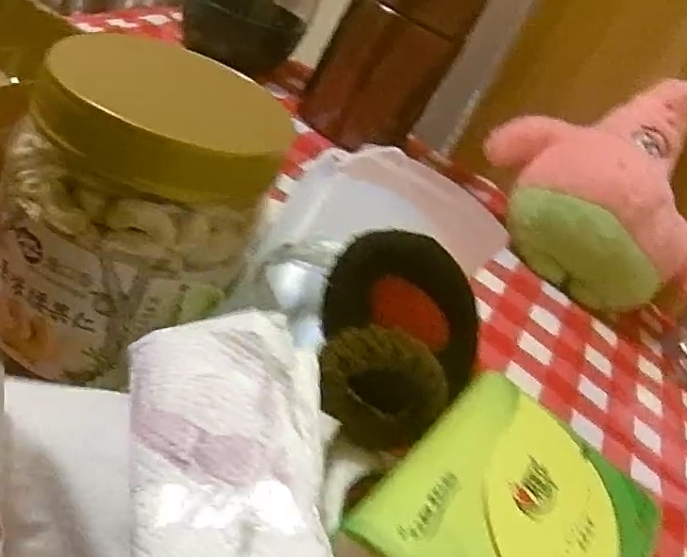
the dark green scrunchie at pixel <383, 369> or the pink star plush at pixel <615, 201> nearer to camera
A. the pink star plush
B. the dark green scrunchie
B
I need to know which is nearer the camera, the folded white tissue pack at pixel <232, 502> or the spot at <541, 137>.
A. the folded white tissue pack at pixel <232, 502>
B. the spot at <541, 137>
A
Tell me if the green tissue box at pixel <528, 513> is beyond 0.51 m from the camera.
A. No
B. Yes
A
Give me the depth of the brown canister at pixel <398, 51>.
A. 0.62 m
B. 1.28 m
A
